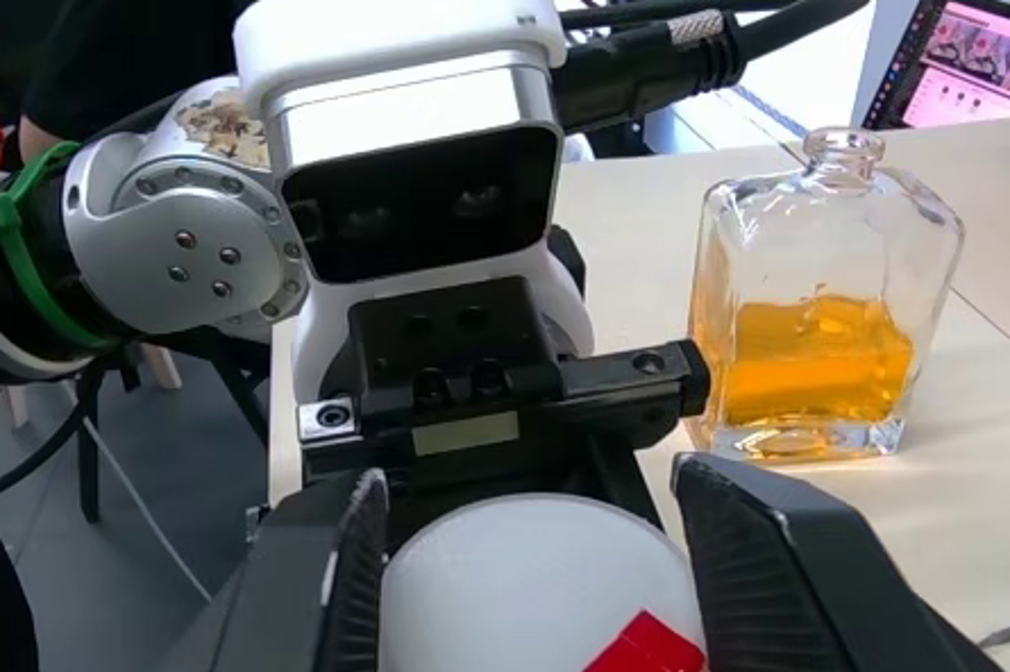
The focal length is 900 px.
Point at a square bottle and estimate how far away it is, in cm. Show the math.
Pixel: (825, 316)
Edges: (804, 459), (844, 128)
Span in pixels = √((844 - 804)² + (459 - 128)²) = 333 px
Actual span ≈ 14.2 cm
Depth = focal length × actual span / span in pixels = 900 × 14.2 / 333 = 38.4 cm
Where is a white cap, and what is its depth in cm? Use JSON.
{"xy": [516, 616], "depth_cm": 9.7}
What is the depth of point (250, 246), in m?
0.236
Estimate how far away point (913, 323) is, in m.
0.361
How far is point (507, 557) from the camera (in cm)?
10.3
